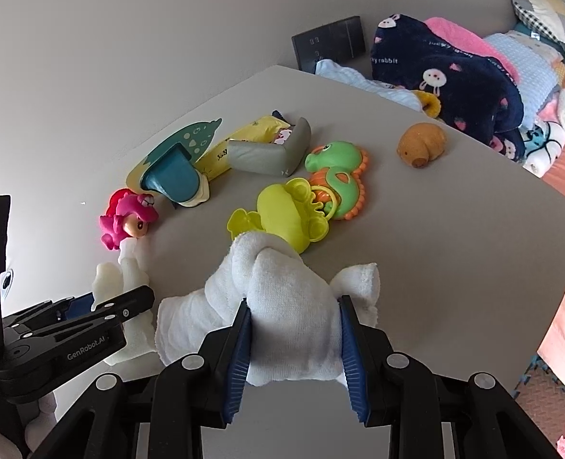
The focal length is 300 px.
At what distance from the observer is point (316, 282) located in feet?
0.36

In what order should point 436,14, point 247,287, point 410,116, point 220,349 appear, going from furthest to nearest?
point 436,14 > point 410,116 > point 247,287 > point 220,349

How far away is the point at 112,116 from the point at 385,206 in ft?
1.22

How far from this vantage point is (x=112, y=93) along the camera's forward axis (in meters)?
0.33

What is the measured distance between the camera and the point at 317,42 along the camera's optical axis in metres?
0.46

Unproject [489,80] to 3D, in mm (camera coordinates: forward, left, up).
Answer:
(332, -321, 238)

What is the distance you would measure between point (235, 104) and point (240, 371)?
37.9cm

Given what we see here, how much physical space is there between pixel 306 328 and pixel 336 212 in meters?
0.13

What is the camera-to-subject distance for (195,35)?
0.34m

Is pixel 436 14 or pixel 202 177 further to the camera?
pixel 436 14

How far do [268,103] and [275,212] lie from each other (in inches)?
8.78

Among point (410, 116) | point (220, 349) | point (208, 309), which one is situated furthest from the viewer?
point (410, 116)

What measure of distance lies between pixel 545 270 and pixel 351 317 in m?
0.18

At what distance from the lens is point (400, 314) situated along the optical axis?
171 millimetres

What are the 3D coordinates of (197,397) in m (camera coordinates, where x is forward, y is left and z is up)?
(0.064, 0.022, -0.043)

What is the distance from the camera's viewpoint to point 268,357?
0.321ft

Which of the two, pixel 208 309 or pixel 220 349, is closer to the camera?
pixel 220 349

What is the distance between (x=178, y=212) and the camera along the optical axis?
0.28m

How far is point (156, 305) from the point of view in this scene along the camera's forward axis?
220mm

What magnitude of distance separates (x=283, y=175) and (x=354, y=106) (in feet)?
0.45

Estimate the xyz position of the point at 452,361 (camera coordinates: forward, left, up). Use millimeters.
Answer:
(143, -102, -80)

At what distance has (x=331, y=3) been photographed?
42.0 centimetres

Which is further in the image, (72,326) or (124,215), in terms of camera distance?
(124,215)
